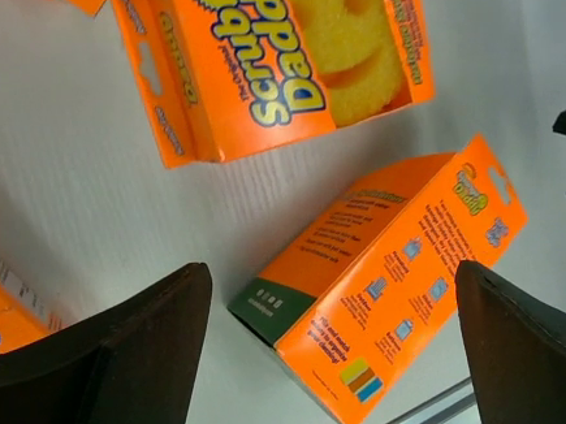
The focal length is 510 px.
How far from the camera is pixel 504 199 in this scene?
27.9 centimetres

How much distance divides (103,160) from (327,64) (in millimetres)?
121

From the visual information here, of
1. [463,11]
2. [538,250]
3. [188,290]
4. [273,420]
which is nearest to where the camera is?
[188,290]

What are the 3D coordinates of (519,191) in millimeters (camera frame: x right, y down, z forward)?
(180, -15, 372)

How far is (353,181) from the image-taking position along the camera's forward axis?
31.4 cm

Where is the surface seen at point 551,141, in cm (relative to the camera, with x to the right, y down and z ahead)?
(21.0, -5.6, 38.0)

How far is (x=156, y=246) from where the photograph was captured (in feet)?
0.89

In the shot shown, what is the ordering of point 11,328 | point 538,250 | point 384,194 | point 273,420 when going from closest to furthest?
point 11,328 < point 384,194 < point 273,420 < point 538,250

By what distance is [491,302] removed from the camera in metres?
0.11

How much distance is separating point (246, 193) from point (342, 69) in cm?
8.5

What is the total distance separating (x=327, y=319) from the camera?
23.6 cm

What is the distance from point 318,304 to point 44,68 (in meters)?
0.17

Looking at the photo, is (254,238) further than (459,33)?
No

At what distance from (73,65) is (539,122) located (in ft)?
1.05

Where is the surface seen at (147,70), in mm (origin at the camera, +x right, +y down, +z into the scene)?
(-67, -71, 260)

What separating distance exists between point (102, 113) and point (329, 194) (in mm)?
133

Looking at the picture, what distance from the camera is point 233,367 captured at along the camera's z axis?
294mm

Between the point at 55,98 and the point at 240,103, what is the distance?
0.09 m

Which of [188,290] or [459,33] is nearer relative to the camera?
[188,290]

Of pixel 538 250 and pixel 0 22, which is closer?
pixel 0 22

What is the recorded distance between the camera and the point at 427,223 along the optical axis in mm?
257

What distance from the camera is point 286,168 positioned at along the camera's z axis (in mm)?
295

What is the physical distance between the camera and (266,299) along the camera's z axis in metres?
0.26
